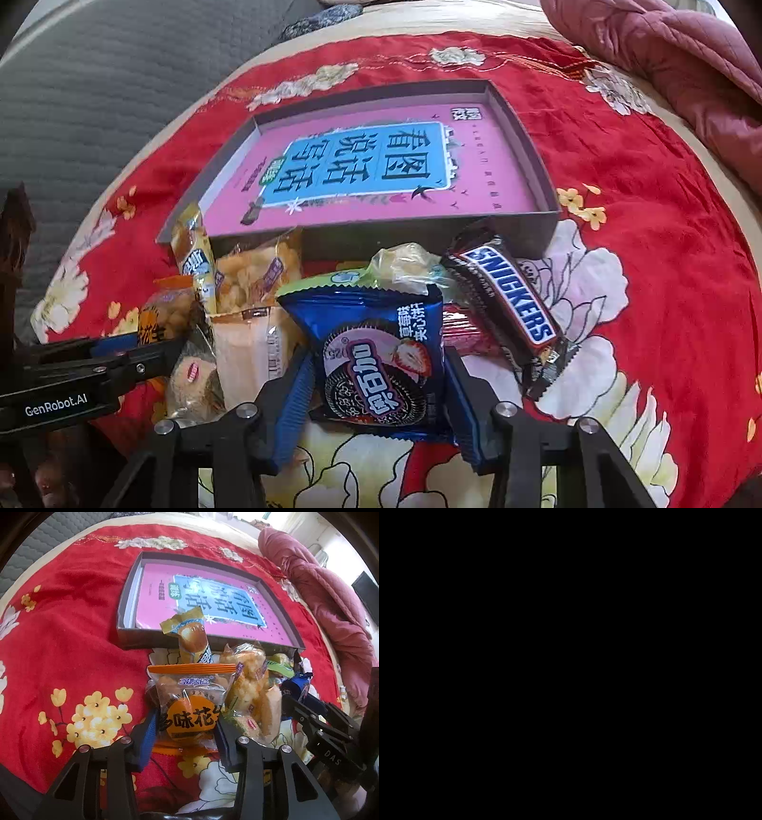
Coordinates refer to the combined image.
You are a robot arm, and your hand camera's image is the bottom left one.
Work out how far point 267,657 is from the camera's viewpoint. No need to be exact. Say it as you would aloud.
two hundred one millimetres
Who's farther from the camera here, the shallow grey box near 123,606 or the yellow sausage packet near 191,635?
the shallow grey box
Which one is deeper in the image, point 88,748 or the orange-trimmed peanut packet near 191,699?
the orange-trimmed peanut packet near 191,699
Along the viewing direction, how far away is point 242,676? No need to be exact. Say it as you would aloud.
one hundred thirty-two millimetres
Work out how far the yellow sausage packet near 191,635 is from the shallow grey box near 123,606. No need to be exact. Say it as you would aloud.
ninety-three millimetres
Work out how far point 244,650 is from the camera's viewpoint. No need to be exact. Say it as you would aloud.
one hundred forty-three millimetres
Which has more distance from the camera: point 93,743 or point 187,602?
point 187,602
